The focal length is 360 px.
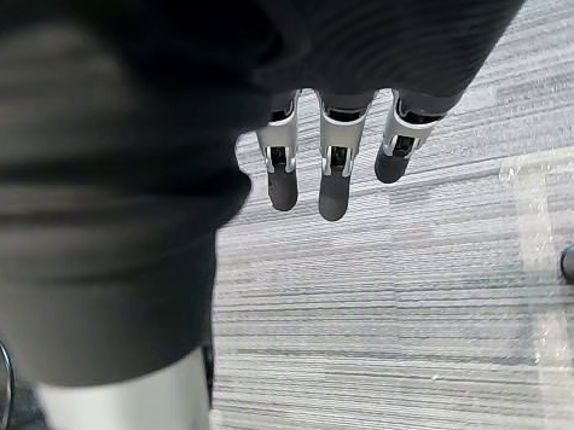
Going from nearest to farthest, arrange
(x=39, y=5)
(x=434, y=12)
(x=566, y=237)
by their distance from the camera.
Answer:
(x=39, y=5) < (x=434, y=12) < (x=566, y=237)

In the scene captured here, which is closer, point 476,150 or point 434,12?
point 434,12

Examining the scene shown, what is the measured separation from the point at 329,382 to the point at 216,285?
295mm

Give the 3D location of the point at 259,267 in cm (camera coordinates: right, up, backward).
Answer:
(-5.5, -10.1, -70.7)

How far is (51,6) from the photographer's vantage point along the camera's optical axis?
37mm

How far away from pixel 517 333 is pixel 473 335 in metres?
0.05

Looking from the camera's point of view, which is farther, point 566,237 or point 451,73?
point 566,237

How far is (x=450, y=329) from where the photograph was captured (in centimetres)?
50.9

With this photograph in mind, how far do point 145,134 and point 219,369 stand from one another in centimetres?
73.9

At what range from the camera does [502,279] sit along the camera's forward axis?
48.6 centimetres

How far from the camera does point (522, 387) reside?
452 mm

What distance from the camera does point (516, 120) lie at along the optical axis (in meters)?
0.51

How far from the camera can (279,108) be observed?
4.42 inches

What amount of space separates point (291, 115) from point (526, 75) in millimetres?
545

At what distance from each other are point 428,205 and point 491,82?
0.674 ft

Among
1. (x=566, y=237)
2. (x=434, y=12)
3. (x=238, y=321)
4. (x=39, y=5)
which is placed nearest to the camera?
(x=39, y=5)

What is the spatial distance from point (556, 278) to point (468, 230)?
0.398 feet

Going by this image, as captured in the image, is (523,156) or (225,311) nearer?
(523,156)

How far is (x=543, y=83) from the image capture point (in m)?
0.50

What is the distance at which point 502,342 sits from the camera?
47.3 centimetres

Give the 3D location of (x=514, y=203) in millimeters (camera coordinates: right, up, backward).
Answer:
(313, 16, -494)

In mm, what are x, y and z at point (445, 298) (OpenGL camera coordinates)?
(228, -121, -520)

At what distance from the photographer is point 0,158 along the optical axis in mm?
42
